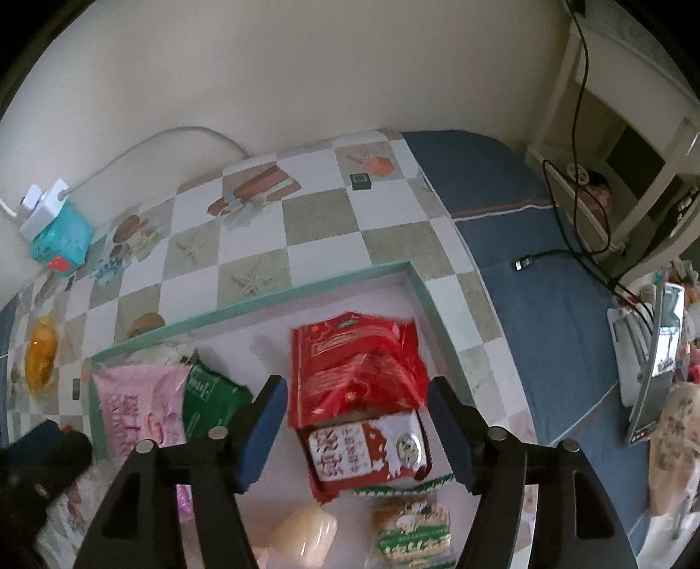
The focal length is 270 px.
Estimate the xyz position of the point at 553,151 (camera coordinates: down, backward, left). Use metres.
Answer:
(-0.267, -0.305, -0.338)

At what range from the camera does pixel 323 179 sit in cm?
25.8

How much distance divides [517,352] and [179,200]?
387mm

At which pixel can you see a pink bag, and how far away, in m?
(136,407), 0.095 m

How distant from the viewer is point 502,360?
0.18 metres

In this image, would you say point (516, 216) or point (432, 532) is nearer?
point (432, 532)

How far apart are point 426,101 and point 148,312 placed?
408mm

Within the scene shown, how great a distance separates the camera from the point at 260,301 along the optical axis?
0.580 ft

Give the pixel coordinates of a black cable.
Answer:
(576, 184)

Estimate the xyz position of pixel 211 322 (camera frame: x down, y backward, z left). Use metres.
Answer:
(0.010, -0.177, 0.104)

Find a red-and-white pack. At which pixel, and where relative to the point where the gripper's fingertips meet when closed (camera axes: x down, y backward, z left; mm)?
(365, 451), offset (44, -7, -5)

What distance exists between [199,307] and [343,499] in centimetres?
18.7

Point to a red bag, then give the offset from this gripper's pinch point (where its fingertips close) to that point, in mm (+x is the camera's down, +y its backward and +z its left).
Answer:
[355, 372], offset (-1, -18, 1)

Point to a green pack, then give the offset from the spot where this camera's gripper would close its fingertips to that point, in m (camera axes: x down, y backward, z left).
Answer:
(210, 398), offset (0.021, -0.017, 0.093)

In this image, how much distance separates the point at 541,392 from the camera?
0.563 ft

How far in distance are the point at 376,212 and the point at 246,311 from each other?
14.7 centimetres

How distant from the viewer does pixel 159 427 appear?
0.328 feet

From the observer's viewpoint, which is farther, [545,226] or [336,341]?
[545,226]

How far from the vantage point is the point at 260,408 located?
9.1 centimetres

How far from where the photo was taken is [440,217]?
24.0cm

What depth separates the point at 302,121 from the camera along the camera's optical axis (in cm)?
26.4
